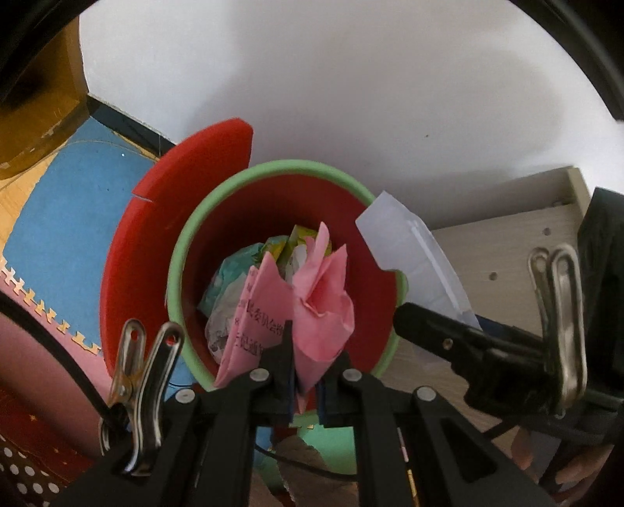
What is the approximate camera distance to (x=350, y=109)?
0.269 meters

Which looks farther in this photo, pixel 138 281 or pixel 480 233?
pixel 480 233

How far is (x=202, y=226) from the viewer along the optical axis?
19.2 centimetres

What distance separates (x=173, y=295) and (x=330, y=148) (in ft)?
1.045

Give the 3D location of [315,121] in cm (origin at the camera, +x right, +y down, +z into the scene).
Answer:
(2.0, -21.7, 30.9)

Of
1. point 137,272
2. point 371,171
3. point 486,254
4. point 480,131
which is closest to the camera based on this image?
point 137,272

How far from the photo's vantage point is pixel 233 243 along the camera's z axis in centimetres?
28.0

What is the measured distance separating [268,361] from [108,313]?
0.141m

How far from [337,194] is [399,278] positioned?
0.118 metres

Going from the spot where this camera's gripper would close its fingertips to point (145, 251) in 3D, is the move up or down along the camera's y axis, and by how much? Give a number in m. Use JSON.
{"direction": "up", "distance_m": 0.047}

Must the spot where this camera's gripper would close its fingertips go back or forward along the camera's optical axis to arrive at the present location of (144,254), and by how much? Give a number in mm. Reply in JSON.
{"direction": "forward", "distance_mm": 34}

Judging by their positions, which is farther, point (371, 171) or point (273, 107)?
point (371, 171)

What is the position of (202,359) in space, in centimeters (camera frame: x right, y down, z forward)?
(-8.6, 8.0, 18.2)

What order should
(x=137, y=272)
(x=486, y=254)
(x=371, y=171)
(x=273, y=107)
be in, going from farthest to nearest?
1. (x=371, y=171)
2. (x=273, y=107)
3. (x=486, y=254)
4. (x=137, y=272)

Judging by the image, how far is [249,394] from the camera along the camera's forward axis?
0.222ft

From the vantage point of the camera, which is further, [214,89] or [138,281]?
[214,89]

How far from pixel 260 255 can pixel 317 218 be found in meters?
0.091

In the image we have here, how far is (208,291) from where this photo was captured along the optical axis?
26.2 centimetres

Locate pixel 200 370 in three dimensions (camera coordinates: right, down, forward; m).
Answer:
(-0.082, 0.083, 0.167)

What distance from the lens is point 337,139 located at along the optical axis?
1.081 feet

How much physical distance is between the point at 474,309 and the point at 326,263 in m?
0.280

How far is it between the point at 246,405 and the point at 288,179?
0.210 m

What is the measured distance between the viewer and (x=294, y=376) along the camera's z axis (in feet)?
0.266

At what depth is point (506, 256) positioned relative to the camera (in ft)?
0.787

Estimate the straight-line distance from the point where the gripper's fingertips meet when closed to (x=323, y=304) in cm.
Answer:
5.1

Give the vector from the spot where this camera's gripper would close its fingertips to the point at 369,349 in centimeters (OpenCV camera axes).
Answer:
(8.0, 6.3, 13.3)

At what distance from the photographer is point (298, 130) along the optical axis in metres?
0.341
